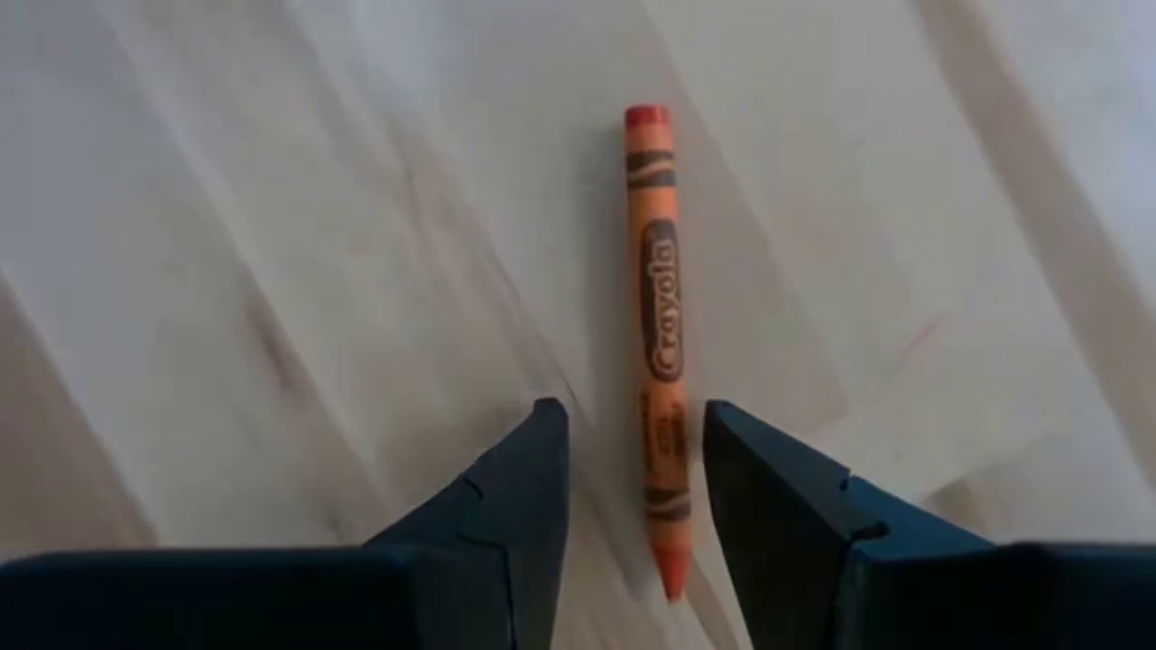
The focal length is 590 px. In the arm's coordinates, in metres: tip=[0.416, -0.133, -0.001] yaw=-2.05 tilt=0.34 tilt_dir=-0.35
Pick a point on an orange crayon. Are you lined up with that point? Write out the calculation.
Orange crayon: pixel (660, 343)
Where the gripper would land: (645, 425)
Offset right in the image ≈ 0.002 m
Offset up in the image ≈ 0.015 m
Image right, in the arm's axes = (cos(yaw), sin(yaw)) = (cos(-2.05), sin(-2.05)) = (-0.461, -0.887)
Image up, in the arm's axes = (-sin(yaw), cos(yaw)) = (0.887, -0.461)
Move = offset right × image right + offset up × image up = 0.002 × (-0.461, -0.887) + 0.015 × (0.887, -0.461) = (0.012, -0.009) m
Target = tip + move = (0.416, -0.133) + (0.012, -0.009) = (0.428, -0.142) m
Length of the move = √(0.012² + (-0.009)²) = 0.015 m
Lined up (within 0.02 m)? 0.015 < 0.02, so yes
